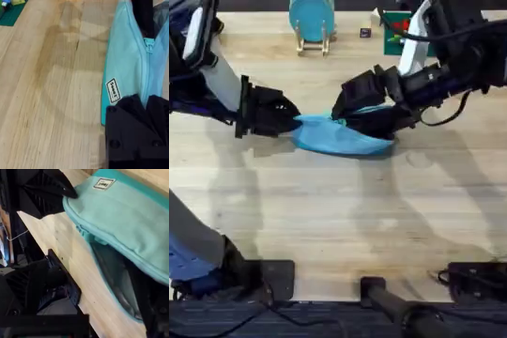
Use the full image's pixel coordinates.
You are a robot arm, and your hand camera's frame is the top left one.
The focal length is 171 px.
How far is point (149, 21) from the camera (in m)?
0.27
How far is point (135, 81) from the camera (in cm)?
21.5
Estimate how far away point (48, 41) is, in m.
0.35
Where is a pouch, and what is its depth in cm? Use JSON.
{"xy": [135, 61], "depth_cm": 22.1}
